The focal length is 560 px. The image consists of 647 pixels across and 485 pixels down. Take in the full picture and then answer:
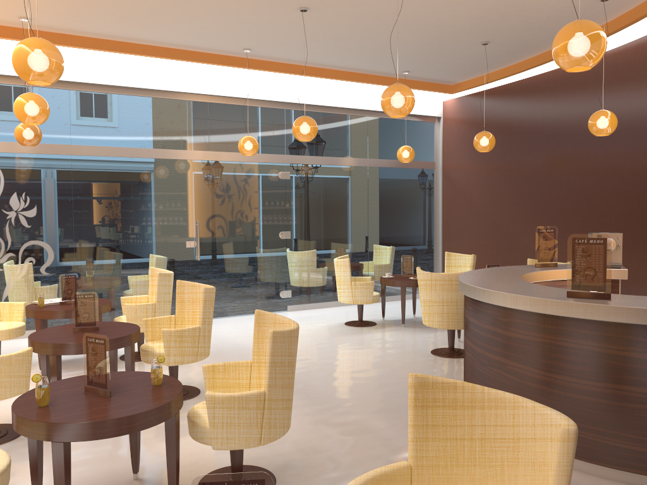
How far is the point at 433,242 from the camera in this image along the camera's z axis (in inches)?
431

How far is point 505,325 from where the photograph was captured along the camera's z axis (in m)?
3.97

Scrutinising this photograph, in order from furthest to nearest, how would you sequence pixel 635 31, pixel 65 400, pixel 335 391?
pixel 635 31, pixel 335 391, pixel 65 400

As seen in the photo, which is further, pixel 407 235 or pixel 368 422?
pixel 407 235

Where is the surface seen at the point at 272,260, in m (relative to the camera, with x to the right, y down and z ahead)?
(-0.86, 0.30, 9.32)

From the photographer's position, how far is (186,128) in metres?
8.55

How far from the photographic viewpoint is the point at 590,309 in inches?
134

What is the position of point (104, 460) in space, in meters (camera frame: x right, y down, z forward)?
(-1.49, 1.48, 3.80)

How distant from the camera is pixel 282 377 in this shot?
126 inches

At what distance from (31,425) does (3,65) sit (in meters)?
6.23

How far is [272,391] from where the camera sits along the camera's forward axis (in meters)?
3.16

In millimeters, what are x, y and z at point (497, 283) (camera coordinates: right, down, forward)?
(1370, 321, 4410)

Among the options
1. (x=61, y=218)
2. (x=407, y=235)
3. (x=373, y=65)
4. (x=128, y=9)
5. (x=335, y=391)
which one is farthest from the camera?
(x=407, y=235)

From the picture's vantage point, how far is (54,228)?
7729 mm

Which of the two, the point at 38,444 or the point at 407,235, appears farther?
the point at 407,235

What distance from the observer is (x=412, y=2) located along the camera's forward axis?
6.23m

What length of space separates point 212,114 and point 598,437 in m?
7.06

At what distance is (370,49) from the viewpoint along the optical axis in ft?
26.3

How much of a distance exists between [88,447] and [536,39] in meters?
7.20

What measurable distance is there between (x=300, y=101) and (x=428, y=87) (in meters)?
2.43

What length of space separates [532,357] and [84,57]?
7.01m

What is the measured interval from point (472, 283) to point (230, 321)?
5.11 metres
